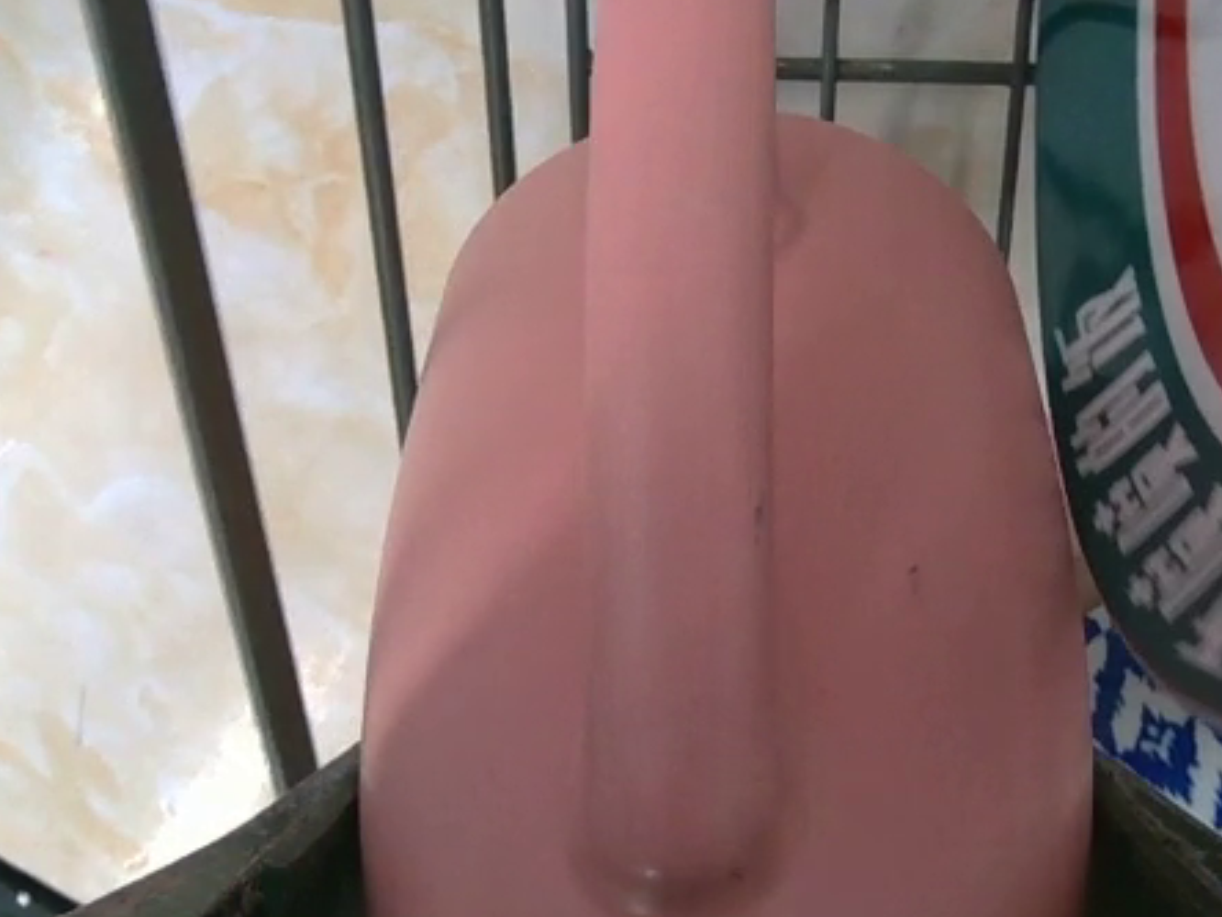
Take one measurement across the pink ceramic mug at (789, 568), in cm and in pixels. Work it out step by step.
Actual size ≈ 6.5 cm
Opposite edges: (383, 568), (1074, 568)
Size in pixels = 1074 − 383 = 691 px
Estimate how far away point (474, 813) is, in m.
0.092
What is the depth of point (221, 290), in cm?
23.6
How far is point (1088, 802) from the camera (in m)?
0.111
